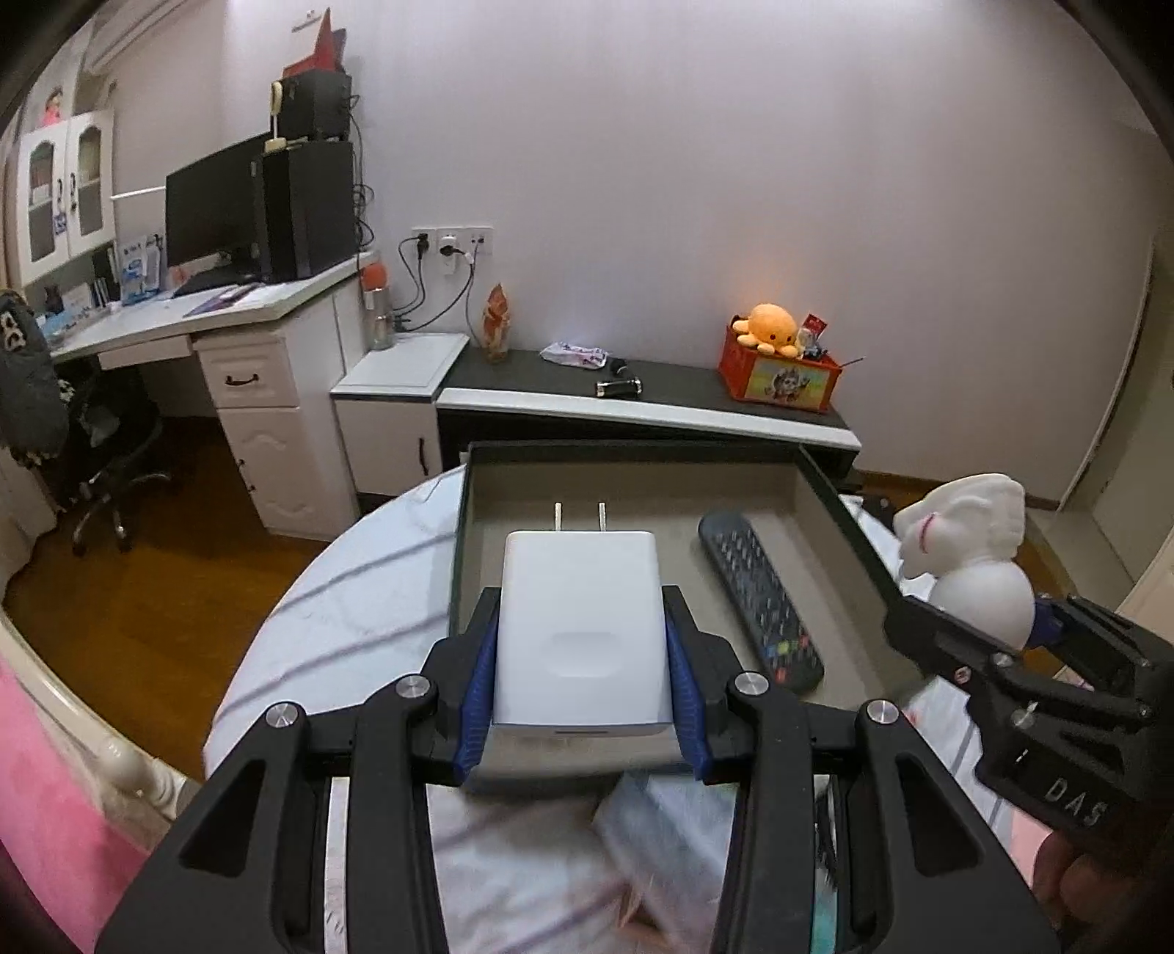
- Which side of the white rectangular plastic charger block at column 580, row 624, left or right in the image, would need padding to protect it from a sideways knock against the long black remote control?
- right
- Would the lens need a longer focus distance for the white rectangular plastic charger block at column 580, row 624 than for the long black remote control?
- no
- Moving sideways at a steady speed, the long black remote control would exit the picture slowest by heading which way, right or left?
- left
